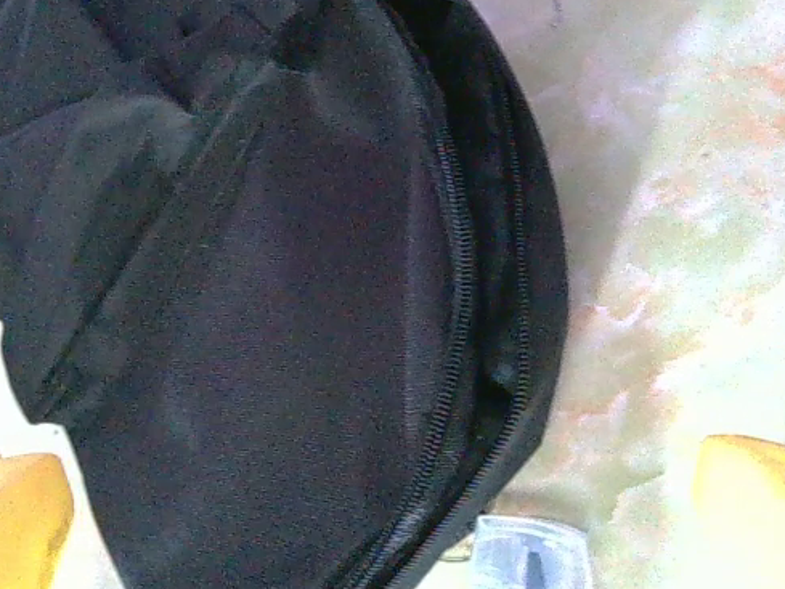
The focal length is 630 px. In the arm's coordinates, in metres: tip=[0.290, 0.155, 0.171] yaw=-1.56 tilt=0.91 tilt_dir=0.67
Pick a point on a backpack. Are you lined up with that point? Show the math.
Backpack: at (246, 180)
Where the gripper would land if lowered vertically: (665, 415)
Error right in the image ≈ -0.131 m
Error up in the image ≈ 0.095 m
Image right, in the arm's axes = (cos(yaw), sin(yaw)) = (cos(-1.56), sin(-1.56)) = (0.011, -1.000)
Image up, in the arm's axes = (-sin(yaw), cos(yaw)) = (1.000, 0.011)
Move = error right × image right + error up × image up = -0.131 × (0.011, -1.000) + 0.095 × (1.000, 0.011) = (0.094, 0.132) m
Target = tip + move = (0.290, 0.155) + (0.094, 0.132) = (0.384, 0.287) m
Distance to move = √(0.094² + 0.132²) = 0.162 m
Lined up (within 0.02 m)? 0.162 ≥ 0.02, so no
